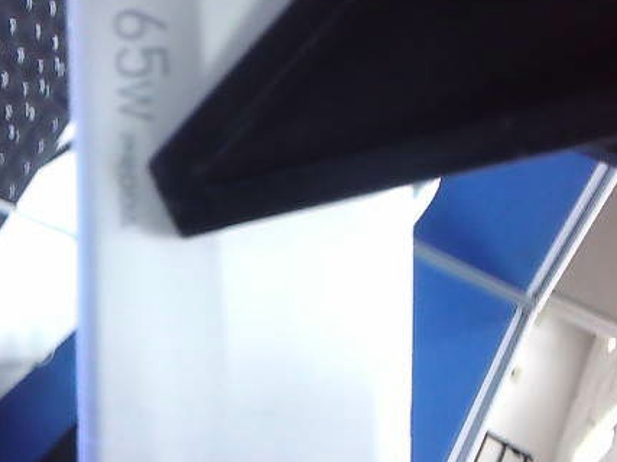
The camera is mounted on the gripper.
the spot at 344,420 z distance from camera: 8.7 centimetres
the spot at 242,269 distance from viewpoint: 8.2 centimetres
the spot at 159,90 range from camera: 8.0 centimetres
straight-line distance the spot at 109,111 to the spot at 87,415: 4.1 centimetres
